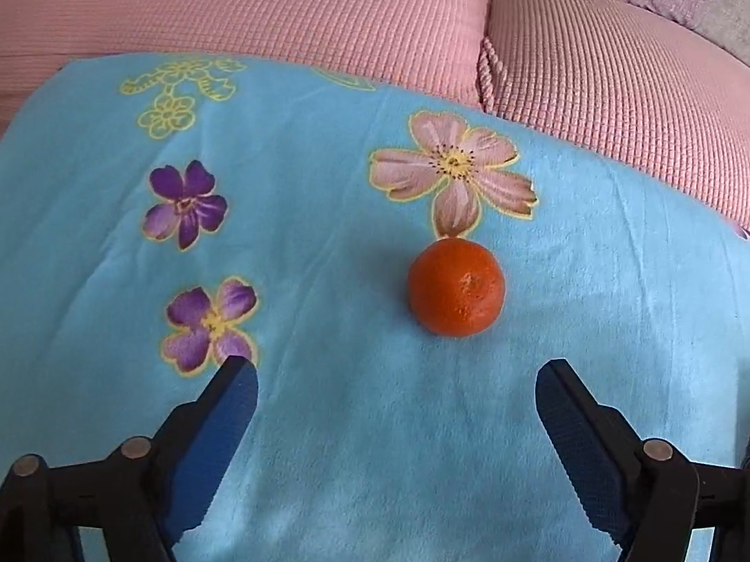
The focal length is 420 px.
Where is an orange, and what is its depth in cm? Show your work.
Position in the image: (456, 284)
Opposite edges: (456, 237), (456, 336)
Apparent size = 336 - 237 = 99 px
Real size: about 3.6 cm
Depth = focal length * real size / apparent size = 420 * 3.6 / 99 = 15.3 cm
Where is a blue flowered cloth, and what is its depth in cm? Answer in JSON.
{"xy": [165, 215], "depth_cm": 16.8}
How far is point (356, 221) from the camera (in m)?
0.18
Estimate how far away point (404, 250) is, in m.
0.18
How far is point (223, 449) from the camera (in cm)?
8.3
